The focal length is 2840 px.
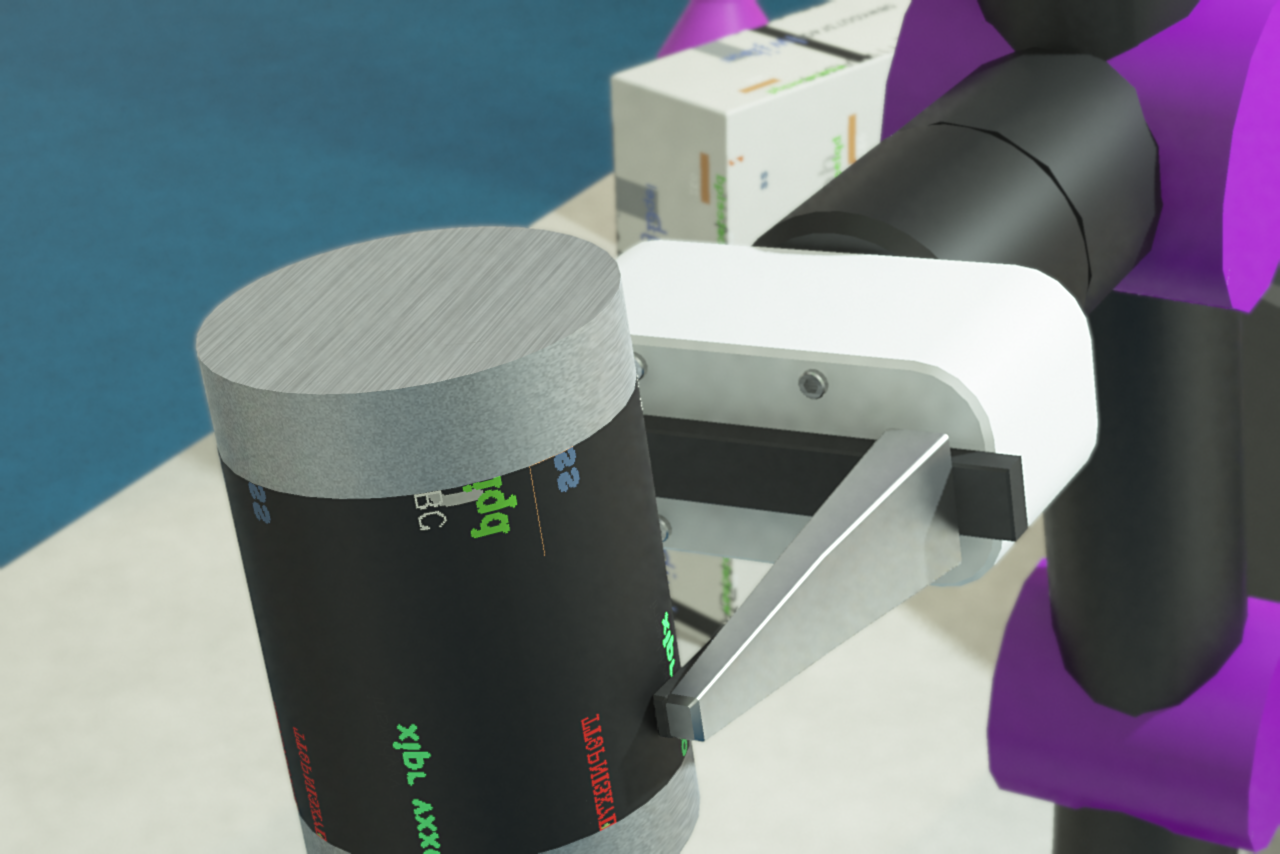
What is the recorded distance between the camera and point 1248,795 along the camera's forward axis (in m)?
0.744

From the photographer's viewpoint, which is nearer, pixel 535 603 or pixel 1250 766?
pixel 535 603

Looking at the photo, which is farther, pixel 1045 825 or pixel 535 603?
pixel 1045 825

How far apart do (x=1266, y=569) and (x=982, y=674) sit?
0.130 metres

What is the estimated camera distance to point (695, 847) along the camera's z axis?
944 mm

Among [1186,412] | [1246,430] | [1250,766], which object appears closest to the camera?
[1186,412]

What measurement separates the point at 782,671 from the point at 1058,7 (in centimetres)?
20.2

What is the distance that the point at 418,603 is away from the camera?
376 millimetres

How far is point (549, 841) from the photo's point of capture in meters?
0.392

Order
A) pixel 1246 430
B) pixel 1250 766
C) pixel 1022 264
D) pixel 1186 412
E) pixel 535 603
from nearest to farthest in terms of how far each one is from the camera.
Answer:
pixel 535 603, pixel 1022 264, pixel 1186 412, pixel 1250 766, pixel 1246 430

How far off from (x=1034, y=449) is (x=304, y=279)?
0.128 meters

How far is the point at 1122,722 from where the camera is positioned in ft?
2.479

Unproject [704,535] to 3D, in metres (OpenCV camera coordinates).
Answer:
(0.011, 0.019, 0.485)

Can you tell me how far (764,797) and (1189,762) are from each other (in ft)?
0.807

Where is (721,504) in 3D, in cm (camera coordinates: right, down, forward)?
(1.4, 1.3, 47.3)

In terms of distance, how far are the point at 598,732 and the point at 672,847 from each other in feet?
0.089

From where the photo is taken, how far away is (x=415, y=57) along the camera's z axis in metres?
3.840

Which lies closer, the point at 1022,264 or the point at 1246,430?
the point at 1022,264

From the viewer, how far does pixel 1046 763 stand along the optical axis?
30.34 inches

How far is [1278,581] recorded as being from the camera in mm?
944

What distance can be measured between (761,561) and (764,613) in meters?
0.073

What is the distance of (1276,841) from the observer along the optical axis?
93.8 centimetres

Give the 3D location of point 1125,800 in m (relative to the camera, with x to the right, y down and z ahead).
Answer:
(0.131, 0.101, 0.766)
